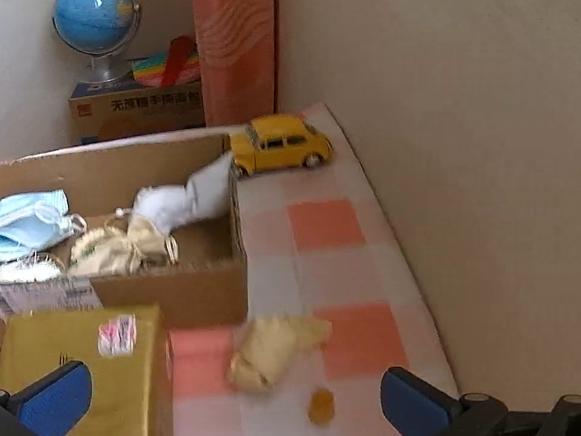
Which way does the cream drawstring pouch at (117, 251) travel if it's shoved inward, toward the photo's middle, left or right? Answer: right
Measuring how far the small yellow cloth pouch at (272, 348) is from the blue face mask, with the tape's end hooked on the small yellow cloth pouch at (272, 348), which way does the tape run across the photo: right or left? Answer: left
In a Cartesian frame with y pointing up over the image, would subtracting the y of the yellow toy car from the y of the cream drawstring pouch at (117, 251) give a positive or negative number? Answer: negative
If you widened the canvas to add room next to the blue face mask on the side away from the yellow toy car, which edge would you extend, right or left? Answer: left
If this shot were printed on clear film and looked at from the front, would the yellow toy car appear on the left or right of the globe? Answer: right
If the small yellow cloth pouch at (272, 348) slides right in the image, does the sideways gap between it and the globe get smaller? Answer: no
